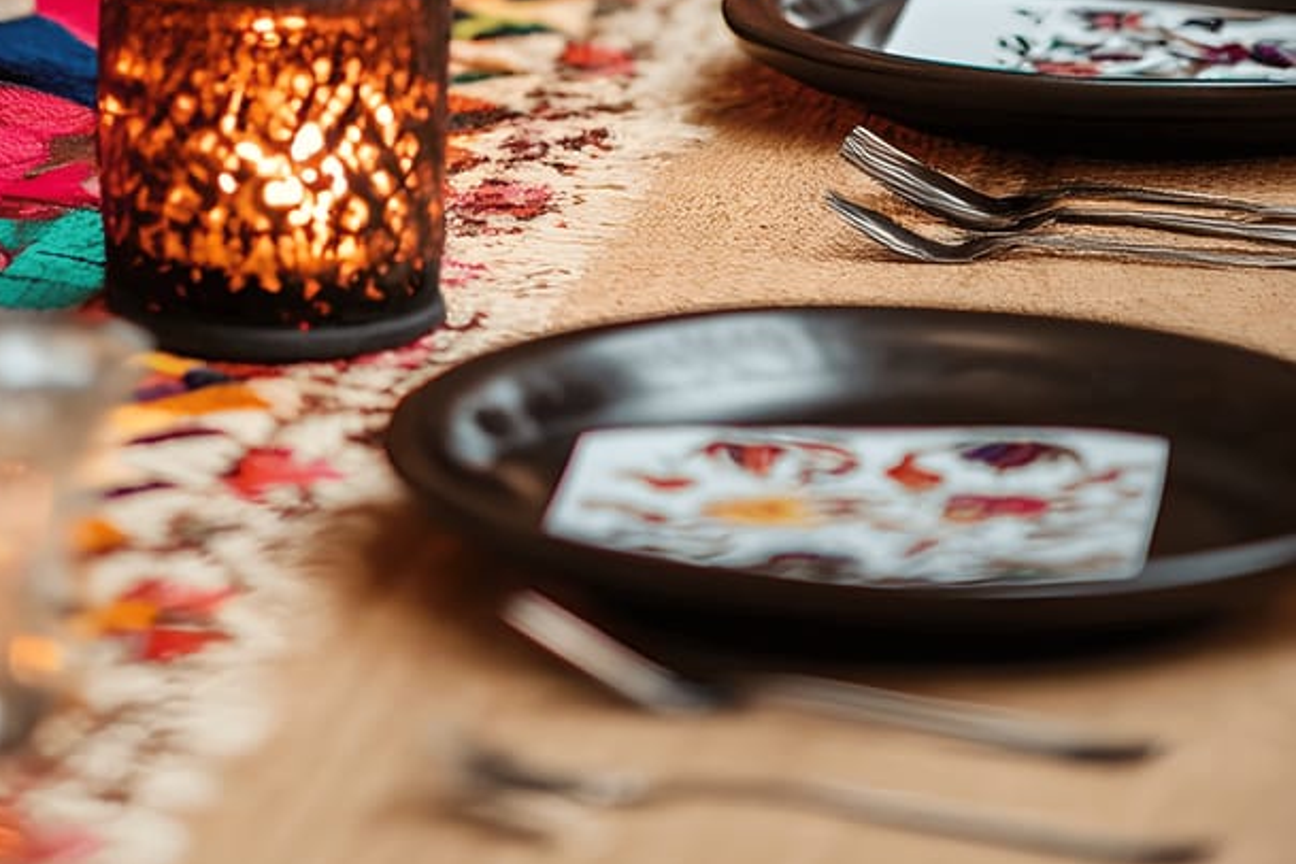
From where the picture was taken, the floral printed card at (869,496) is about 55 in away.
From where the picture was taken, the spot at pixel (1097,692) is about 52 in away.
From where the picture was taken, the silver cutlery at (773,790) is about 50 in away.
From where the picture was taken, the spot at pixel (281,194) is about 58 in away.
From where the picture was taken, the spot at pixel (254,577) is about 54 in away.
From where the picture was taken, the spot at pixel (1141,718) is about 52 in away.
